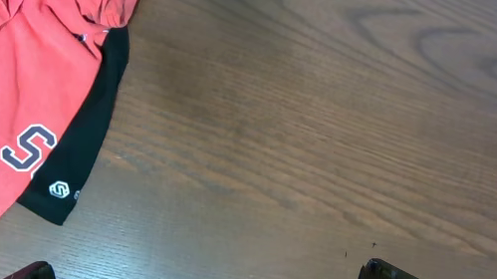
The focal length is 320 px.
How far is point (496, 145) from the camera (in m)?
0.42
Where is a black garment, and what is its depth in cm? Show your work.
Pixel: (52, 191)
Opposite edges: (39, 214), (129, 50)
Apparent size = sqrt((129 - 39)^2 + (214 - 50)^2) = 187 px
Actual size ≈ 19.4 cm
Distance = focal length * actual size / apparent size = 320 * 19.4 / 187 = 33.2 cm
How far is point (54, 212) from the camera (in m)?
0.32
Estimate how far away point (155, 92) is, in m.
0.35
